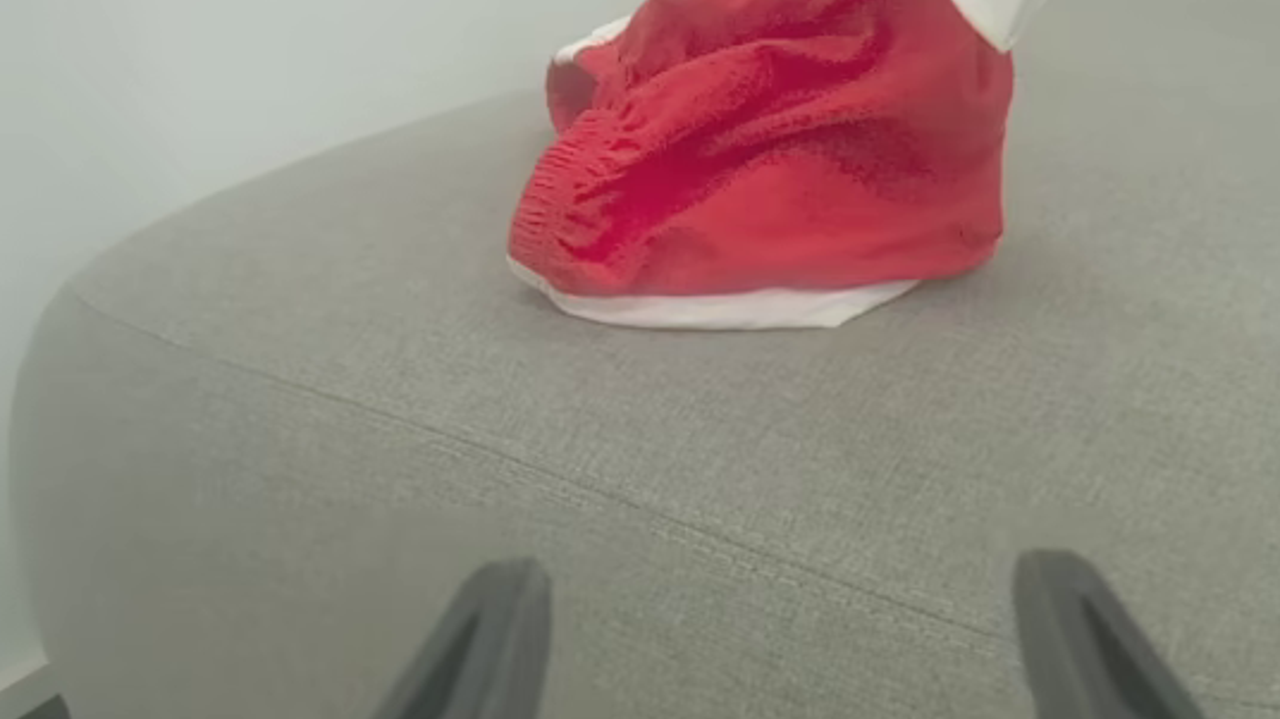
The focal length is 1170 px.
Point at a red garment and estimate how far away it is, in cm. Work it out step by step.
Location: (774, 156)
Edges: (514, 223), (998, 51)
Apparent span = sqrt((998 - 514)**2 + (223 - 51)**2) = 514 px
Real span ~ 15.8 cm
Depth = focal length * real span / apparent span = 1170 * 15.8 / 514 = 36.0 cm
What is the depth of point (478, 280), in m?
0.405
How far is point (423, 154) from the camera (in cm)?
51.7
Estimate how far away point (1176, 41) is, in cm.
74.1
